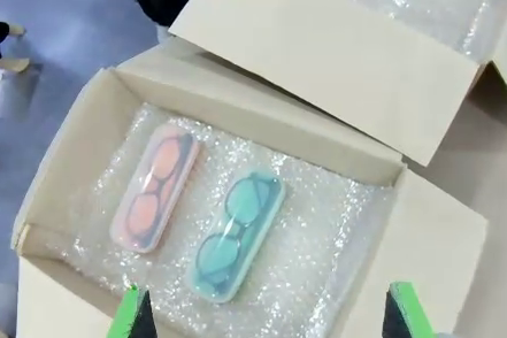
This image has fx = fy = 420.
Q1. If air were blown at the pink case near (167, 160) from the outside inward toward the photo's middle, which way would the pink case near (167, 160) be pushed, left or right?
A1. Right.

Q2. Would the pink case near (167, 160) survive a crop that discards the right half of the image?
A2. Yes.

